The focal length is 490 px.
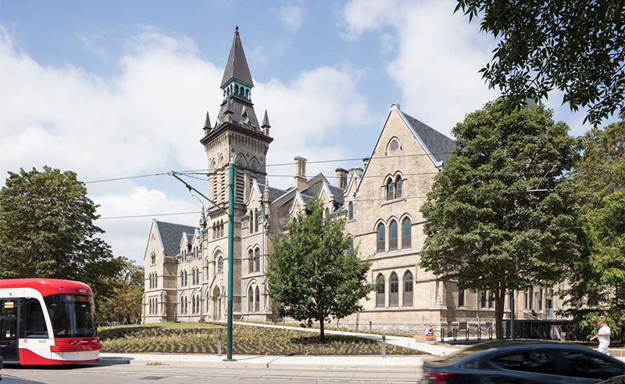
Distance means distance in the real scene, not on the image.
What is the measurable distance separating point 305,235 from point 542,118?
1307cm

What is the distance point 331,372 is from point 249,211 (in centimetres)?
3944

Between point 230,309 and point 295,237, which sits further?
point 295,237

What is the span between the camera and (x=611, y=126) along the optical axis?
35.1 meters

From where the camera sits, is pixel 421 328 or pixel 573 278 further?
pixel 421 328

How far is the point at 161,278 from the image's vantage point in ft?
238

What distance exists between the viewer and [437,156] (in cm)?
3547

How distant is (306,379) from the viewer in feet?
46.2

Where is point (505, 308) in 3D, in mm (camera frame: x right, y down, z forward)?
(14698, 8848, 37438)

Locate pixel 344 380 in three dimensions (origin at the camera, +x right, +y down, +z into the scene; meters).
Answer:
(0.90, 5.24, 13.70)

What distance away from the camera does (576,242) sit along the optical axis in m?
23.2

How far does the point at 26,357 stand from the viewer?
57.0ft

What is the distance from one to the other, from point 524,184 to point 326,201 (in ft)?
84.2

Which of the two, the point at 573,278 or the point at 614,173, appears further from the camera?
the point at 614,173

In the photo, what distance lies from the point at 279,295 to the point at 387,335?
1040 centimetres

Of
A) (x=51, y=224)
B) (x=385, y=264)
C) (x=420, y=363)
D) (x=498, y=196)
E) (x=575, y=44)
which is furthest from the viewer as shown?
(x=385, y=264)

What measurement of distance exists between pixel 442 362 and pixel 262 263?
43396mm

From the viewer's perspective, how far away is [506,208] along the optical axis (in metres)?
23.8

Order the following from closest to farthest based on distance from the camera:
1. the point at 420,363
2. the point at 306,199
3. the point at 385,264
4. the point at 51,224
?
the point at 420,363, the point at 51,224, the point at 385,264, the point at 306,199

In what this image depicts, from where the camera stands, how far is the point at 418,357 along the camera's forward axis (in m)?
19.6

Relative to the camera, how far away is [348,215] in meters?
42.2

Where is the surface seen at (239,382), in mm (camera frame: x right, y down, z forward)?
(-2010, 5225, 13555)

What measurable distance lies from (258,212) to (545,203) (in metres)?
34.5
